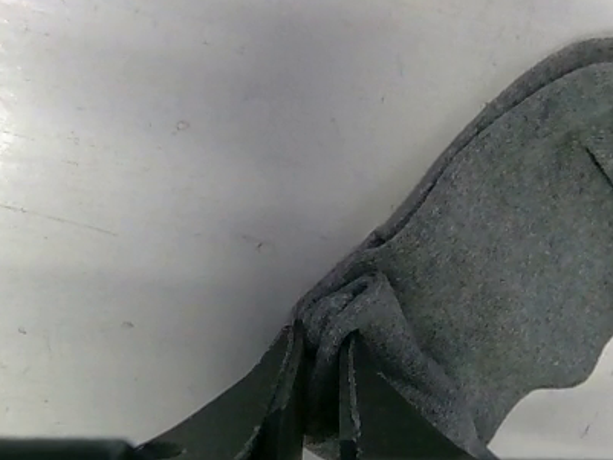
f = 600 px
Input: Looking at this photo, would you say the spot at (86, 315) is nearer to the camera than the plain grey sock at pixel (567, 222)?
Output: Yes
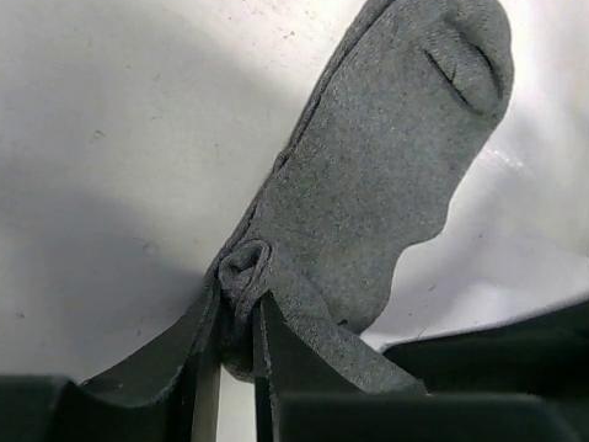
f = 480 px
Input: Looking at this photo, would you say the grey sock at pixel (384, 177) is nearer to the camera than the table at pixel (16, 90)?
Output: No
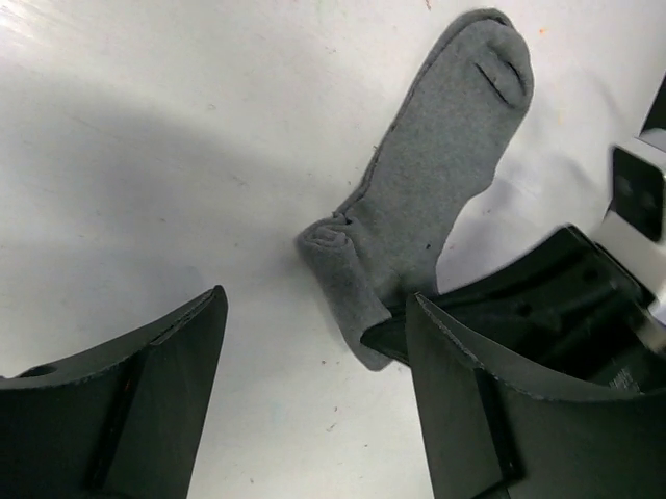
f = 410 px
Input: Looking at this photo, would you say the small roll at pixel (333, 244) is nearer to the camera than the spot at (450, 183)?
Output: Yes
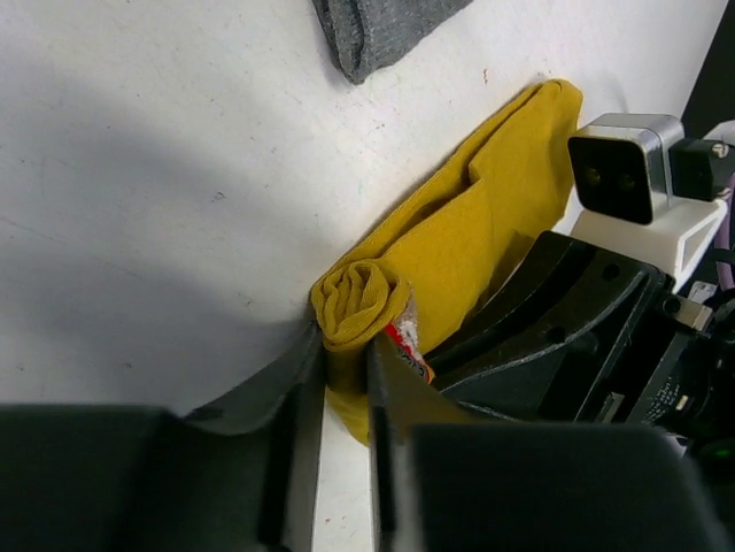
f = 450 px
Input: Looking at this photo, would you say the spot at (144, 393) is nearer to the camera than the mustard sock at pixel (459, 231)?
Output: Yes
